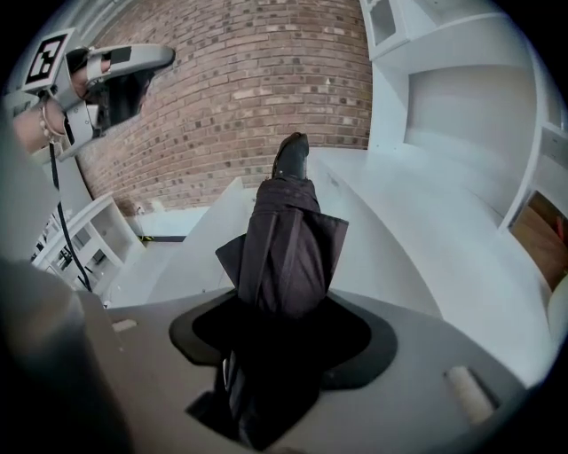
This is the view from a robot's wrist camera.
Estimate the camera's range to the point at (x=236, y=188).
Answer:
322 mm from the camera.
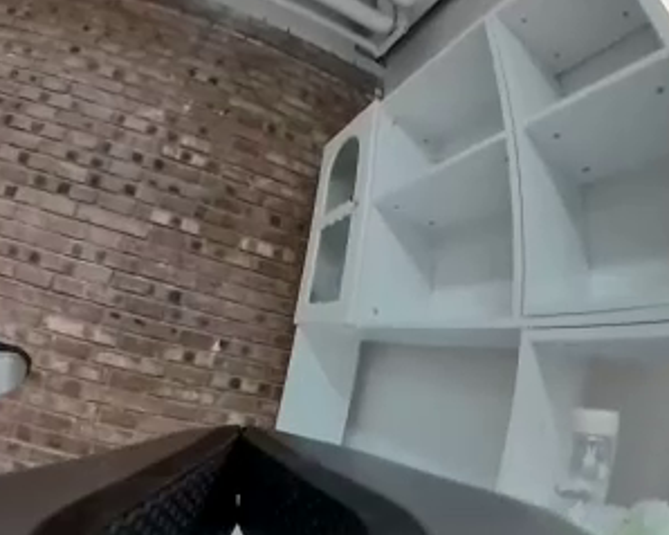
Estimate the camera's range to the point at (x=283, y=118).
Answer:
1206 mm from the camera.
